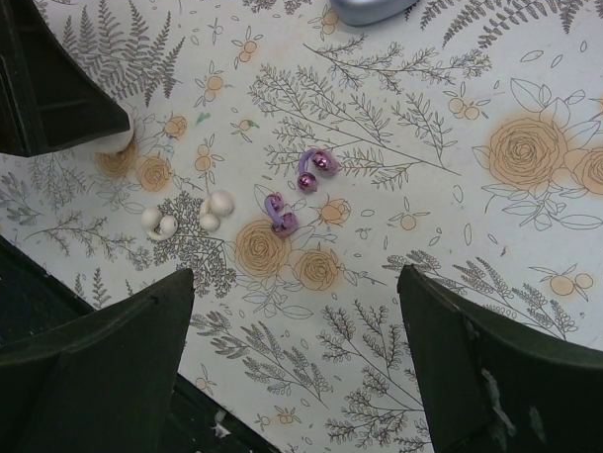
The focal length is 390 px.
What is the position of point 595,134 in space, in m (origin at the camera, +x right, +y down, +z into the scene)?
(0.164, -0.051, 0.214)

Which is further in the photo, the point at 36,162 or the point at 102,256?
the point at 36,162

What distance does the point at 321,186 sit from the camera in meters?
0.257

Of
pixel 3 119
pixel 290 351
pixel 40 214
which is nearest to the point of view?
pixel 3 119

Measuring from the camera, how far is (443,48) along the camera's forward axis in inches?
9.54

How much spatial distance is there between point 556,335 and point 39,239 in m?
0.381

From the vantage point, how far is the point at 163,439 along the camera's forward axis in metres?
0.277

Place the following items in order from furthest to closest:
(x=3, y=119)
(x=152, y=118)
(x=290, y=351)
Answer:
(x=152, y=118)
(x=290, y=351)
(x=3, y=119)

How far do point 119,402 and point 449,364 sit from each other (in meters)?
0.082

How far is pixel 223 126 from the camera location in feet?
0.926

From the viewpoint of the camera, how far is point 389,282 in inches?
9.41

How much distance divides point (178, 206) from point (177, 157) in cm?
3.7

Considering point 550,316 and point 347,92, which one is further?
point 347,92

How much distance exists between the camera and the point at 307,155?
0.259 meters

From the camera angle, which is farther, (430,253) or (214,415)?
(214,415)

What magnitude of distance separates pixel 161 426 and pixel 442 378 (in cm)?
8.3

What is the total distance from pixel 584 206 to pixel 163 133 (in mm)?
282

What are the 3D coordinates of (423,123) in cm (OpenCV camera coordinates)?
(7.6, -6.4, 24.2)

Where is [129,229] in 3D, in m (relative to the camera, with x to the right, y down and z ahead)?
(-0.133, 0.003, 0.298)

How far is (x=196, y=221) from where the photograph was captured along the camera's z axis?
0.282 meters

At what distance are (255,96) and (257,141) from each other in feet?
0.110

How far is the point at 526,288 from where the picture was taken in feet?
0.713

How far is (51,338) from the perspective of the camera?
0.082 meters
